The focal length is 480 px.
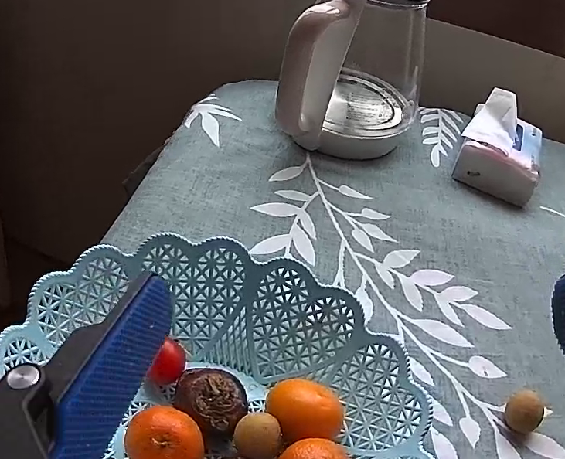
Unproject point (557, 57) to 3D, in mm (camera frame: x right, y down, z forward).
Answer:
(436, -265, 630)

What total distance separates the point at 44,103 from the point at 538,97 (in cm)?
92.7

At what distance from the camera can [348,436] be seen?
253mm

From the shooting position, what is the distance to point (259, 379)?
28.6cm

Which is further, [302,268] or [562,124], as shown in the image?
[562,124]

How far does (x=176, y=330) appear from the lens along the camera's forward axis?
0.287m

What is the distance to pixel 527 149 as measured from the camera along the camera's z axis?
1.546ft

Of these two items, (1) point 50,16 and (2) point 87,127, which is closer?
(1) point 50,16

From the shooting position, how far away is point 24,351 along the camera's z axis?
20.8cm

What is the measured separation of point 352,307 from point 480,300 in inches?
5.51

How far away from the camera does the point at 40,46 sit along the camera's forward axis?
2.579ft

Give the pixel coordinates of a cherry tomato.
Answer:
(167,362)

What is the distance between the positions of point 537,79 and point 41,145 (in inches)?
38.28

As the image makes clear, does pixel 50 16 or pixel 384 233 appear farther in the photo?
pixel 50 16

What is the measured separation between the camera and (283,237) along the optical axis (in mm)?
379

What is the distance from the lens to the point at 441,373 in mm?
306

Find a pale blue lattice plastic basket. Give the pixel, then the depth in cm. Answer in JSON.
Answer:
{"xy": [287, 310], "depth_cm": 29.8}

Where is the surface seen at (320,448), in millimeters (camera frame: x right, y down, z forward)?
(14, 107, 213)

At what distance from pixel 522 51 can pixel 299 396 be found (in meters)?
0.649
